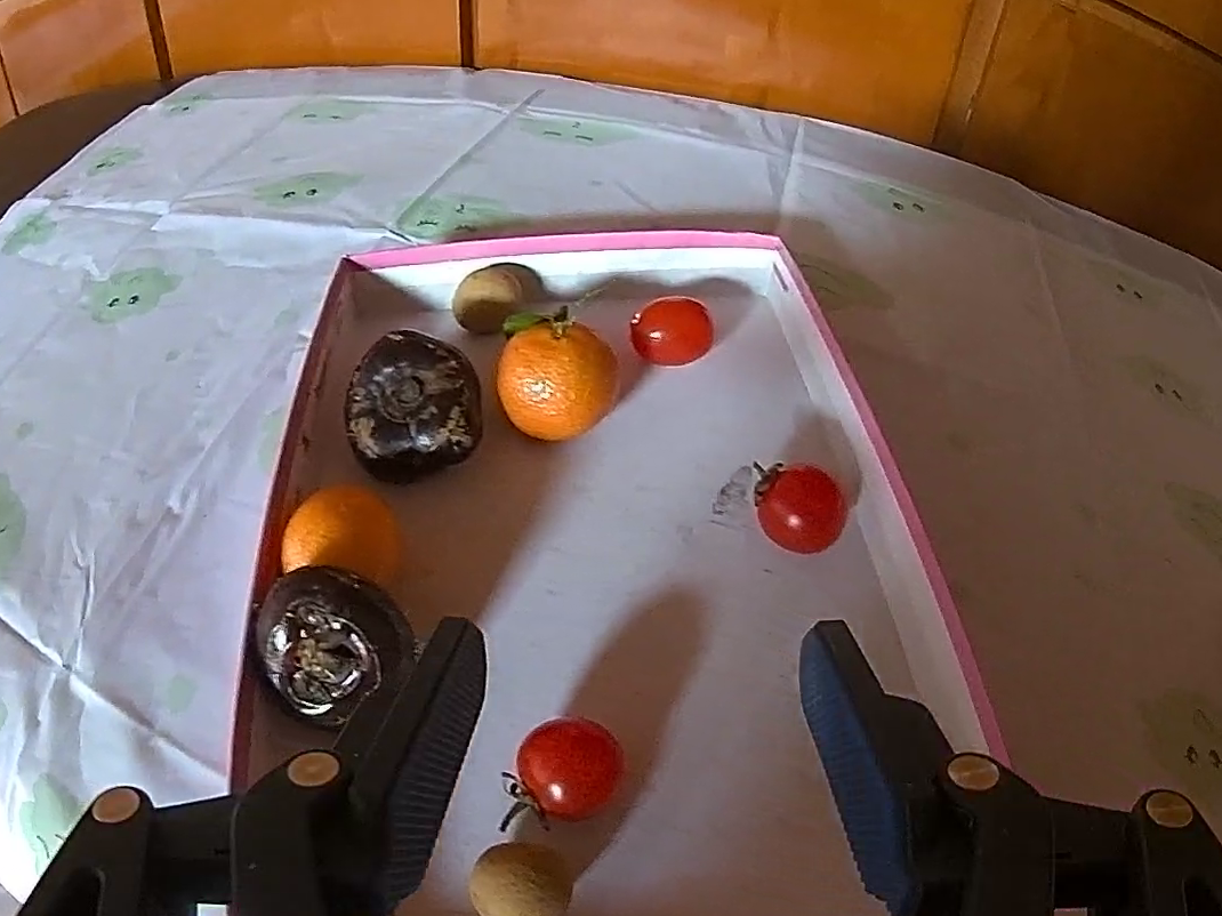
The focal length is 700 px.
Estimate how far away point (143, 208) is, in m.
0.356
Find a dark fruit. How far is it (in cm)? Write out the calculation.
Location: (413, 395)
Endpoints: (414, 330), (414, 480)
Size in pixels = 480 - 330 = 150 px
Physical size ≈ 5.0 cm
Depth = focal length · physical size / size in pixels = 700 · 5.0 / 150 = 23.3 cm
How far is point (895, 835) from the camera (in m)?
0.069
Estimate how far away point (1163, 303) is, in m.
0.377
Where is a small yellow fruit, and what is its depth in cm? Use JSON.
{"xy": [521, 885], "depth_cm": 13.3}
